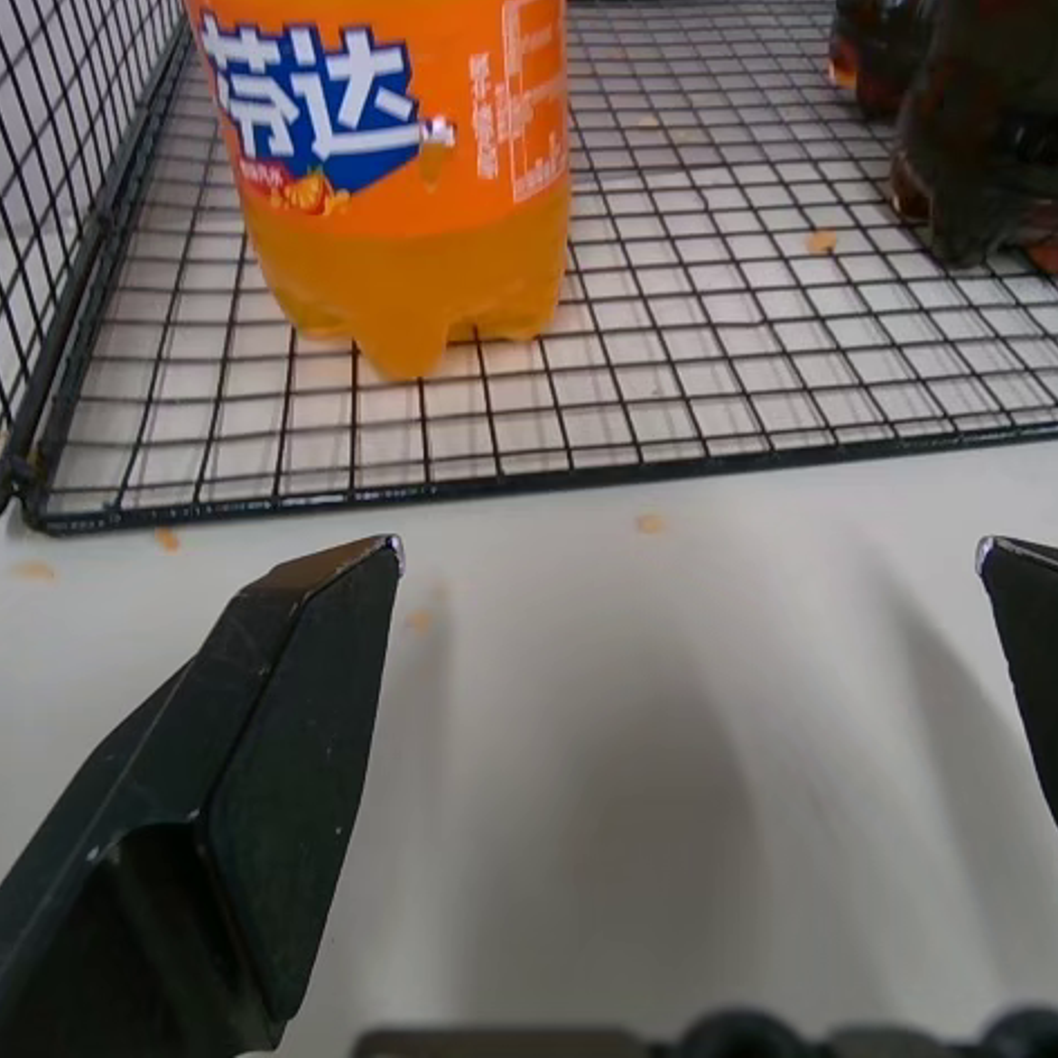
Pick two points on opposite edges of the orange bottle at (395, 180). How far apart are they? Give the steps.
True size ≈ 6.0 cm
Endpoints: (236, 180), (568, 180)
Size in pixels = 568 − 236 = 332 px
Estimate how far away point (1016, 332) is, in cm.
21.0
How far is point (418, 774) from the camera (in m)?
0.123
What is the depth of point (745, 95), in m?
0.301
